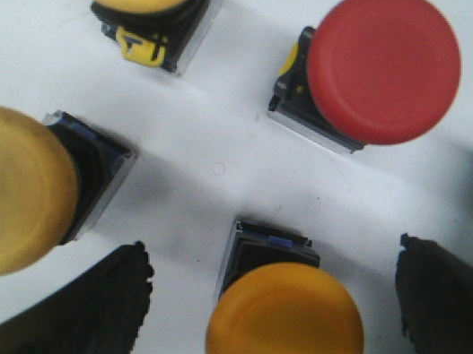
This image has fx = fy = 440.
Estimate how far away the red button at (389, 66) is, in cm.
11.1
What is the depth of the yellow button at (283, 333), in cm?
10.6
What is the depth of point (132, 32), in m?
0.138
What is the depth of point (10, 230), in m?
0.097
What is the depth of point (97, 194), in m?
0.142
